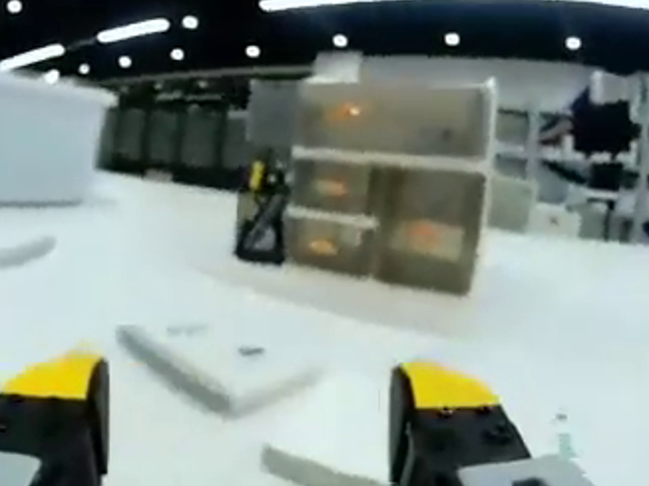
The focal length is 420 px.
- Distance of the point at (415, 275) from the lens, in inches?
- about 17.9 inches
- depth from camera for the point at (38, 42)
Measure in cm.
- about 417.4 centimeters
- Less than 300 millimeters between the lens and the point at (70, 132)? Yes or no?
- no
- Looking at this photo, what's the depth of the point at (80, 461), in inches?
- about 2.6 inches
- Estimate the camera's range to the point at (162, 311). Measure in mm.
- about 325 millimeters
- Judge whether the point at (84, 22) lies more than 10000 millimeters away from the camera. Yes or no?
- no
